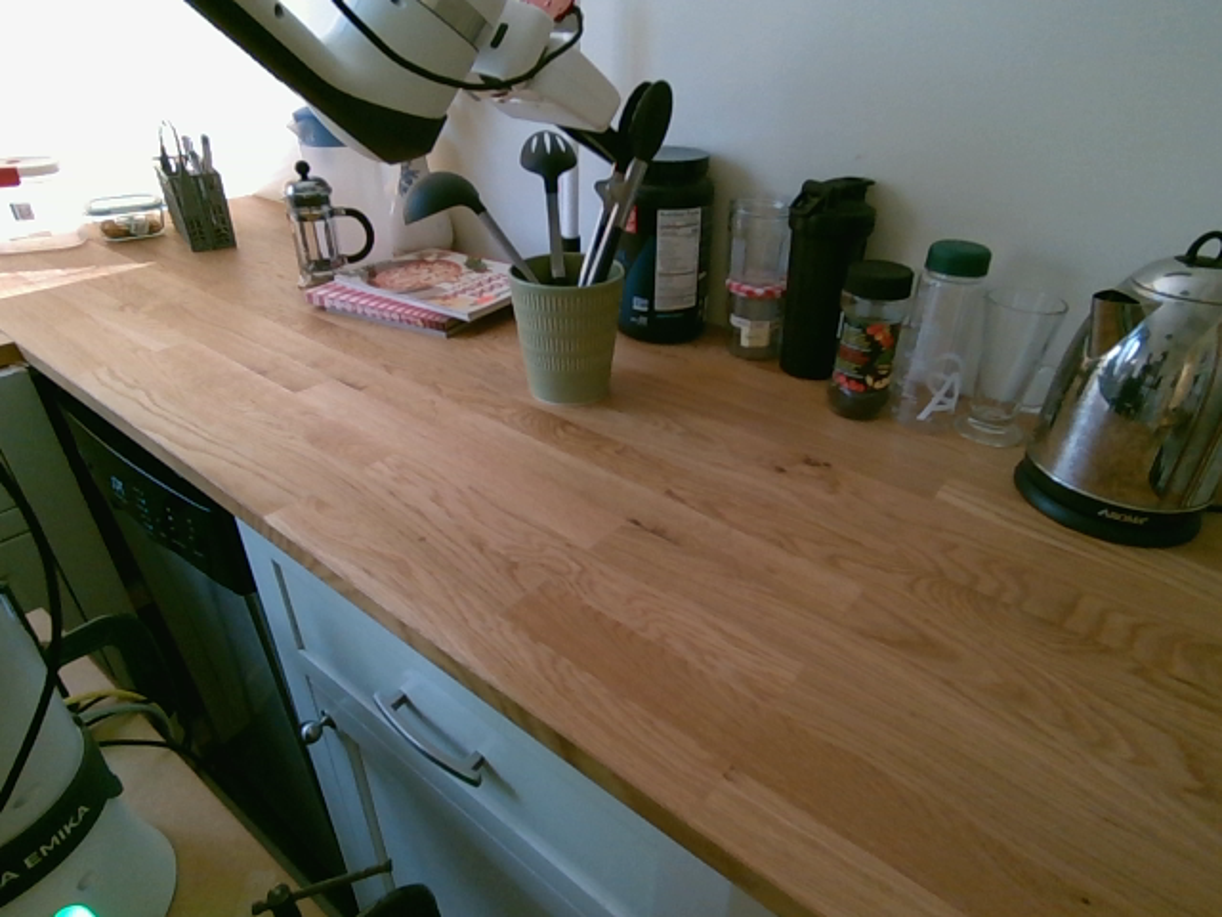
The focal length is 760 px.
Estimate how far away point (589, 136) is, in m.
0.74
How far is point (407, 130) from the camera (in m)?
0.56
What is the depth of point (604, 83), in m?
0.65
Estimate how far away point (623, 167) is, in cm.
78.8
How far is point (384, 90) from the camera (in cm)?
53.4
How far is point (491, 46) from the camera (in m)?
0.63
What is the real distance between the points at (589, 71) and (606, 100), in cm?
2.7
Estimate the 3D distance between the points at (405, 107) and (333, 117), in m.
0.05
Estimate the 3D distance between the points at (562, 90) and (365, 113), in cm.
17.6
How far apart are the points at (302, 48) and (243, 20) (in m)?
0.04
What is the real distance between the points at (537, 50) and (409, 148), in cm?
14.4
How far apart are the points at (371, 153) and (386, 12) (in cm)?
9.6
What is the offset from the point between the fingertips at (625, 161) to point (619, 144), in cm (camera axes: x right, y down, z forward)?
-0.6, -0.7, -2.8
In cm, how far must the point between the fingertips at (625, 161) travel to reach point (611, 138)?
4.1
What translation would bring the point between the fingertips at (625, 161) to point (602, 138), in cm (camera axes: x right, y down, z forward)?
-2.4, -0.5, -4.5
